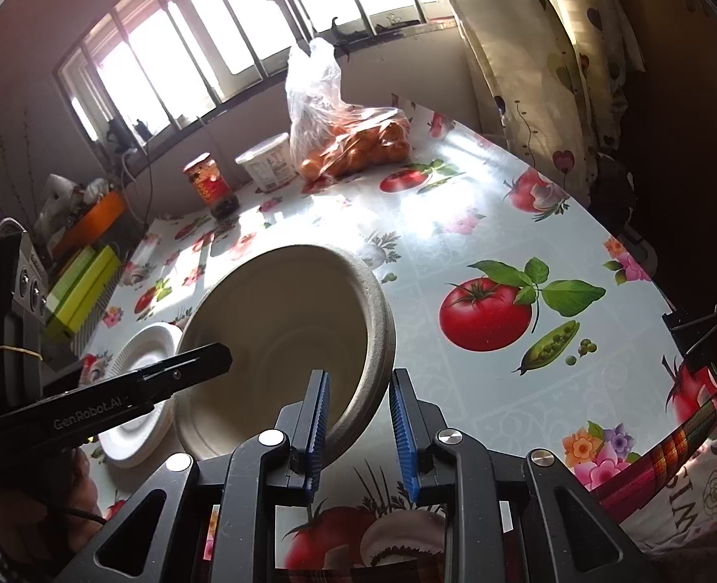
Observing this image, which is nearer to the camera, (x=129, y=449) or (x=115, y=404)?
(x=115, y=404)

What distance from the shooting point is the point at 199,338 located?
16.9cm

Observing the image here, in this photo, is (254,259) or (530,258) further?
(530,258)

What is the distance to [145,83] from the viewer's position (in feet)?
1.78

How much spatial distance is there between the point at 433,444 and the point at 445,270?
197 millimetres

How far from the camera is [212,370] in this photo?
5.90 inches

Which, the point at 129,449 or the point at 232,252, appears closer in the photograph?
the point at 129,449

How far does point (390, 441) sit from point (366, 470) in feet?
0.08

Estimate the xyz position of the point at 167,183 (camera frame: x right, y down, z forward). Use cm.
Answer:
(-55.1, -31.5, 72.1)

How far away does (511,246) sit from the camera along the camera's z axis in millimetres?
244

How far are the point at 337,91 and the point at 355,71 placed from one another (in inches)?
13.16

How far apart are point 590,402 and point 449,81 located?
0.77 metres

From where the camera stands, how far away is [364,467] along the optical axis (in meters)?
0.16

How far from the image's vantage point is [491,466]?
6.2 centimetres

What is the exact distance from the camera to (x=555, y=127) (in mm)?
389

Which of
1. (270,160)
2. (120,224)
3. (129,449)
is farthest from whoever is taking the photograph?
(120,224)

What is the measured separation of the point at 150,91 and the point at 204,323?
84.7cm

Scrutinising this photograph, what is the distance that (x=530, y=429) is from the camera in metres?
0.14

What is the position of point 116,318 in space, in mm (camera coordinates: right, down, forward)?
(-492, 51, 478)

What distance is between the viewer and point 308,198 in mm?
473

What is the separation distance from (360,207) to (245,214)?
0.27m

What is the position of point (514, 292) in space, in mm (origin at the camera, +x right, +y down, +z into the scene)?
(118, 1, 210)

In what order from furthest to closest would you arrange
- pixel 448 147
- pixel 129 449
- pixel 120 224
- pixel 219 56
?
pixel 120 224, pixel 219 56, pixel 448 147, pixel 129 449
